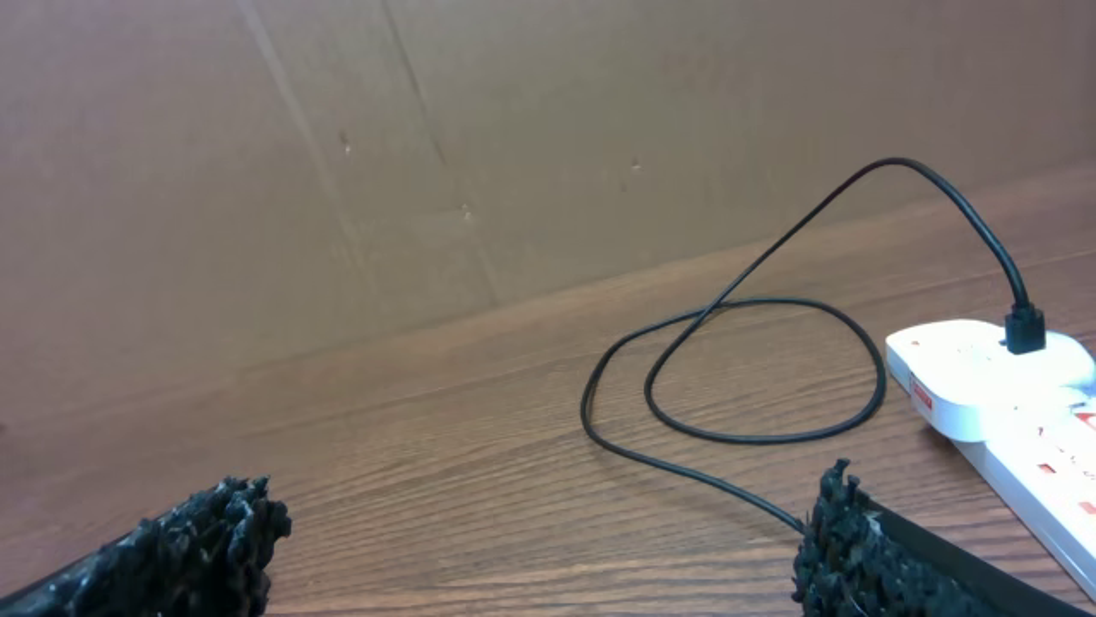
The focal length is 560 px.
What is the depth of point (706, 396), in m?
0.400
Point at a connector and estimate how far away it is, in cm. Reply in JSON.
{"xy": [1024, 326], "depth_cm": 25.7}
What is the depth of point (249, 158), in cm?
62.1
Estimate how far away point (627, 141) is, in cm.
57.2
